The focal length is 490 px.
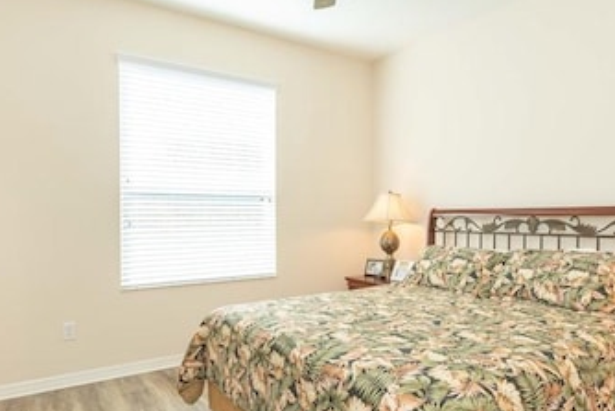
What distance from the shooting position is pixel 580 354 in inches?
70.5

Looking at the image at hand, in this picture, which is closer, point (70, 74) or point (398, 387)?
point (398, 387)

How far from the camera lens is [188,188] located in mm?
4034

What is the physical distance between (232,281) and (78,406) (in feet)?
4.77

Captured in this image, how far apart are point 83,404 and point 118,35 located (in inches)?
100

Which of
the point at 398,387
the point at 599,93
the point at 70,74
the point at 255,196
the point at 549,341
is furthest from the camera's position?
the point at 255,196

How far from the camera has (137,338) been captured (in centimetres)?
378

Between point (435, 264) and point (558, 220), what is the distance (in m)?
0.88

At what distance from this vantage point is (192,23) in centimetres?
402

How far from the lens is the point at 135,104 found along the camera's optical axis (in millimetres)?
3837

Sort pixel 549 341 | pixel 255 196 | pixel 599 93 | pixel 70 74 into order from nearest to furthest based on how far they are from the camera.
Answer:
pixel 549 341 < pixel 599 93 < pixel 70 74 < pixel 255 196

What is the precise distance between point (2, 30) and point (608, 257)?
396 centimetres

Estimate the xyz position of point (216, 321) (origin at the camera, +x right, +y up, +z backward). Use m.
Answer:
(-0.48, -0.64, -2.71)

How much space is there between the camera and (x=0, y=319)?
3344 millimetres

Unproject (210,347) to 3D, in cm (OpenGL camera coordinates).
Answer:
(-52, -79, -272)

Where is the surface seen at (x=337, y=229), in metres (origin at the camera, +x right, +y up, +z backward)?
(0.32, -0.24, -4.76)

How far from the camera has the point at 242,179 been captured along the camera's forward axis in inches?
168

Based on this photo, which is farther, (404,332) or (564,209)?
(564,209)

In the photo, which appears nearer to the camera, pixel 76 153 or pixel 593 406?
pixel 593 406

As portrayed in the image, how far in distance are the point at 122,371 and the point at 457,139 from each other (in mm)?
3163

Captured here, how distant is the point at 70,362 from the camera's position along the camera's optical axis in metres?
3.53

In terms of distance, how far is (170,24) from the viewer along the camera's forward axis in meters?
3.94

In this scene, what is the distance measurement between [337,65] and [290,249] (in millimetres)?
1846
